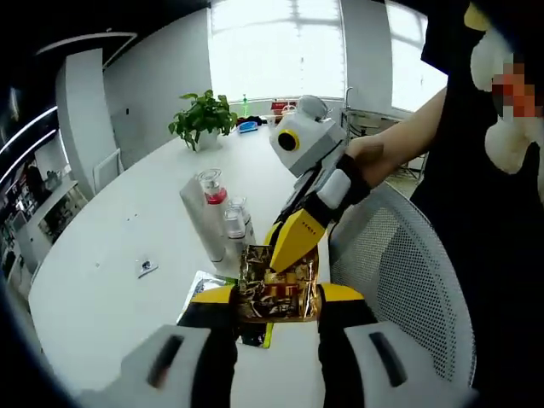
Prompt: Quick one: depth of the surface at (375, 239)?
1) 17.4 cm 2) 25.9 cm
Response: 2)

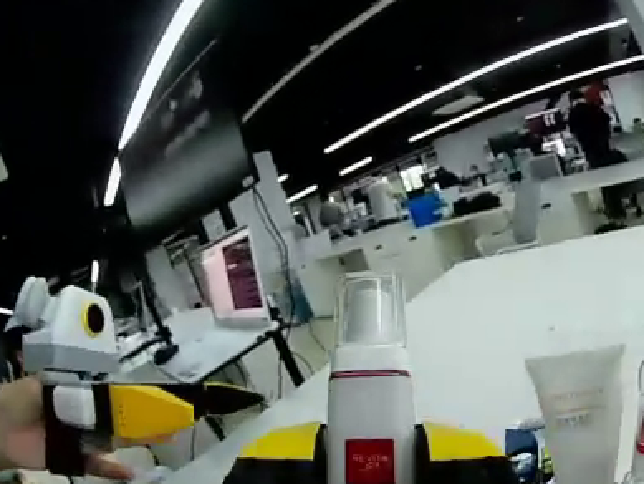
Prompt: Quick one: depth of the surface at (480, 199)?
1) 465.1 cm 2) 256.5 cm 3) 843.2 cm
Response: 2)

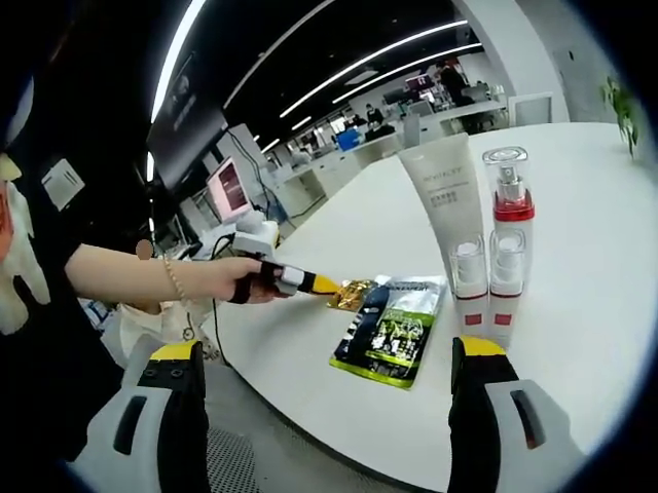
Prompt: Quick one: depth of the surface at (337, 345)?
1) 27.3 cm 2) 53.4 cm
Response: 1)

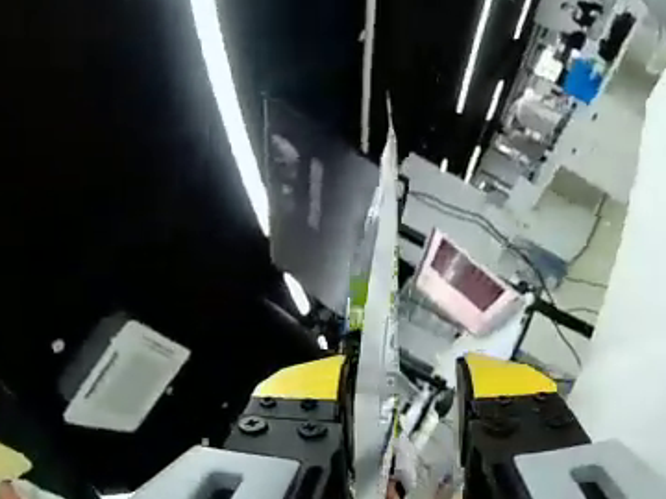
Prompt: Quick one: depth of the surface at (154, 137)?
1) 217.8 cm 2) 112.6 cm
Response: 1)

